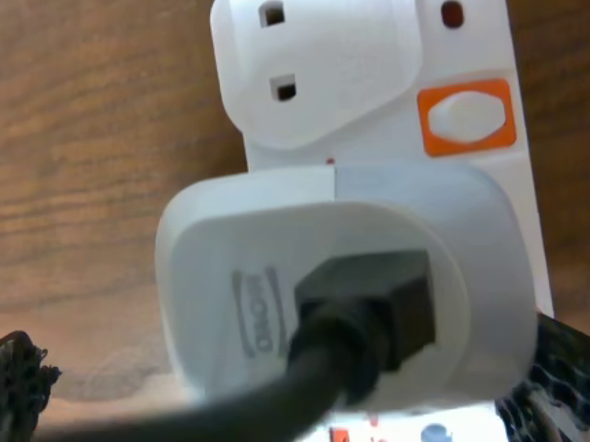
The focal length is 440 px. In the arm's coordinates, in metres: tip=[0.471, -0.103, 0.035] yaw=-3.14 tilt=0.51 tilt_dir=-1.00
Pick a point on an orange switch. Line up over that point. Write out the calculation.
Orange switch: pixel (467, 113)
Going straight down, the gripper lands at: (243, 356)
Offset right in the image ≈ 0.047 m
Offset up in the image ≈ 0.054 m
Image right, in the arm's axes = (cos(yaw), sin(yaw)) = (cos(-3.14), sin(-3.14)) = (-1.000, -0.002)
Image up, in the arm's axes = (-sin(yaw), cos(yaw)) = (0.002, -1.000)
Move = offset right × image right + offset up × image up = 0.047 × (-1.000, -0.002) + 0.054 × (0.002, -1.000) = (-0.047, -0.054) m
Goal = tip + move = (0.471, -0.103) + (-0.047, -0.054) = (0.424, -0.157) m
Length of the move = √((-0.047)² + (-0.054)²) = 0.072 m
Lined up before the move (within 0.02 m)? 0.072 ≥ 0.02, so no
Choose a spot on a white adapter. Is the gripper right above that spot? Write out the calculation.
White adapter: pixel (251, 246)
Going straight down, the gripper lands at: (243, 356)
Offset right in the image ≈ 0.006 m
Offset up in the image ≈ 0.026 m
Image right, in the arm's axes = (cos(yaw), sin(yaw)) = (cos(-3.14), sin(-3.14)) = (-1.000, -0.002)
Image up, in the arm's axes = (-sin(yaw), cos(yaw)) = (0.002, -1.000)
Move = offset right × image right + offset up × image up = 0.006 × (-1.000, -0.002) + 0.026 × (0.002, -1.000) = (-0.006, -0.026) m
Goal = tip + move = (0.471, -0.103) + (-0.006, -0.026) = (0.465, -0.129) m
Length of the move = √((-0.006)² + (-0.026)²) = 0.027 m
Lined up (within 0.02 m)? 0.027 ≥ 0.02, so no
